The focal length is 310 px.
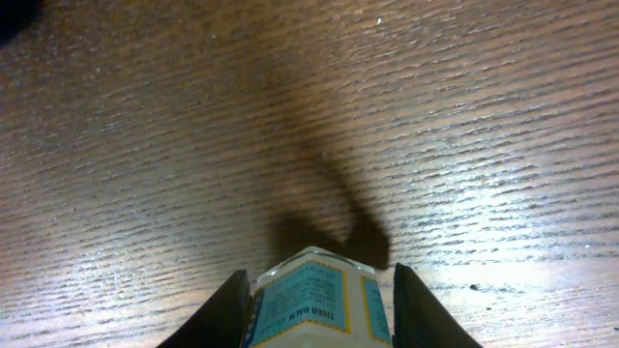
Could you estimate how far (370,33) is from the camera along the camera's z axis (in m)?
0.08

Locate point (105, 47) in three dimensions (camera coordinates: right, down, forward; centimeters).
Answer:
(-5.2, -3.2, 8.1)

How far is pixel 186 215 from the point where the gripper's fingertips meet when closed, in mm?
44

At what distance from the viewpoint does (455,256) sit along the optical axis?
101 mm

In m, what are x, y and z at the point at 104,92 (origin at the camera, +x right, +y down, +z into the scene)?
(-0.055, -0.022, 0.085)

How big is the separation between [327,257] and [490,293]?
0.06m

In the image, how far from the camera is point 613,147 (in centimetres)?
8.5

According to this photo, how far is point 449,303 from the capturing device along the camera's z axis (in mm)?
108

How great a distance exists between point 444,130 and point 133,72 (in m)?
0.09

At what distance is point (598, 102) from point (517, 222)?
38mm

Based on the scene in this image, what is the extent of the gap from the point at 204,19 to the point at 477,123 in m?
0.08

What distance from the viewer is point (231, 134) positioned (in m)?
0.09

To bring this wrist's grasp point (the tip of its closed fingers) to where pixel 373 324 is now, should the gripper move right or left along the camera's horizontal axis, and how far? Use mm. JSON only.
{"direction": "right", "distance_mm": 17}

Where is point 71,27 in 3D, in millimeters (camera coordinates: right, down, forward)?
(-60, -37, 79)

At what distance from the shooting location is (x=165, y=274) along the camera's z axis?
109 mm

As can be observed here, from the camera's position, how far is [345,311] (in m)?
0.07

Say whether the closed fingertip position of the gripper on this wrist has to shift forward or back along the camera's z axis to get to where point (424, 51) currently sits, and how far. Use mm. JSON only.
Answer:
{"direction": "back", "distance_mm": 17}

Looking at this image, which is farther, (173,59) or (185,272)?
(185,272)

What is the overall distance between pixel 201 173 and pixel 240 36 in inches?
1.59

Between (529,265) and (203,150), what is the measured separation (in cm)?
10.9

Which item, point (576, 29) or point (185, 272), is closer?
point (576, 29)

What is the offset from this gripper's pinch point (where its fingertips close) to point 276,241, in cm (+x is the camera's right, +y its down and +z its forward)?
(-1.0, -1.3, 0.7)

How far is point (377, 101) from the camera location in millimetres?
83

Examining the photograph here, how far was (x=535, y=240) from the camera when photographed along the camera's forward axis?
0.320 feet
